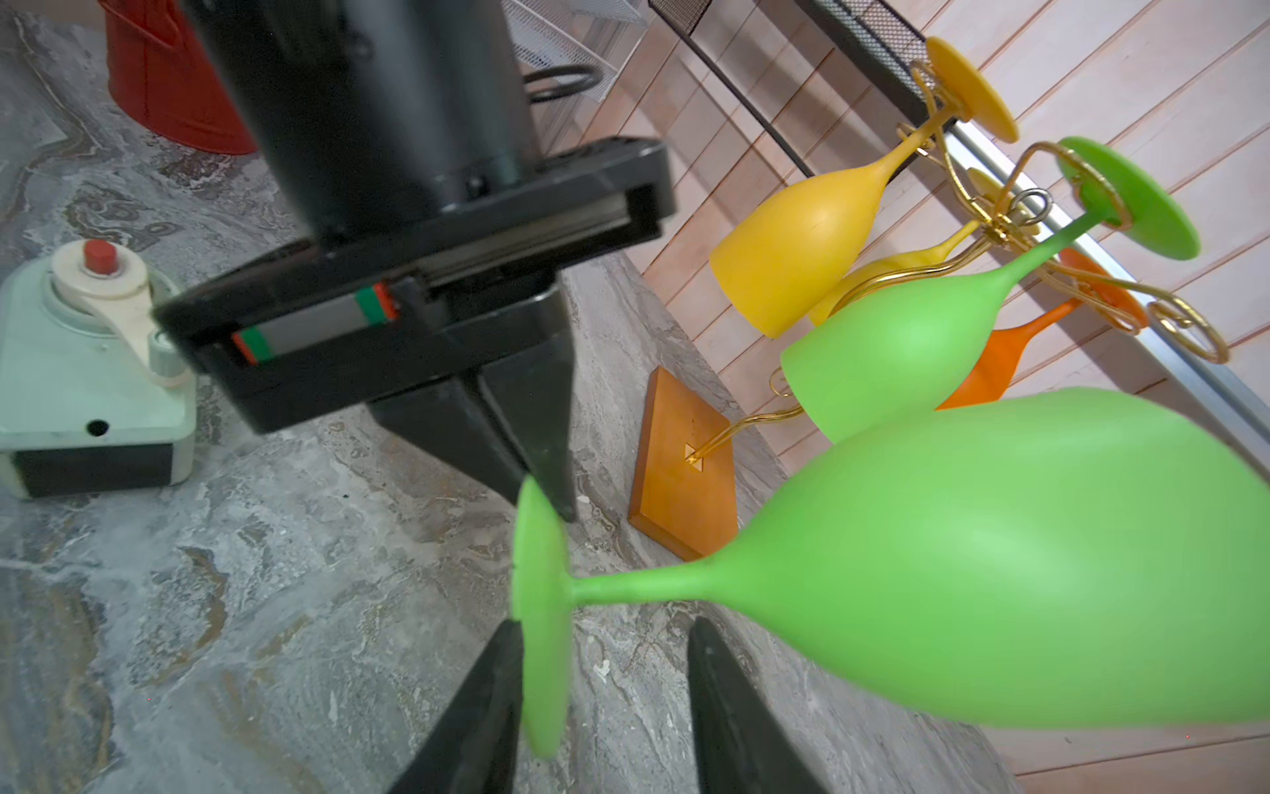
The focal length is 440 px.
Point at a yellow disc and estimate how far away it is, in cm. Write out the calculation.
Position in the image: (954, 70)
Endpoints: (927, 40), (1015, 141)
Apparent span = √((1015 − 927)² + (141 − 40)²) = 134 px
Actual span ≈ 7.1 cm
Distance = focal length × actual span ÷ apparent span = 440 × 7.1 ÷ 134 = 23.3 cm
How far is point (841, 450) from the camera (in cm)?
11.9
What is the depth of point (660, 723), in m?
0.30
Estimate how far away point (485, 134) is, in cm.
8.9
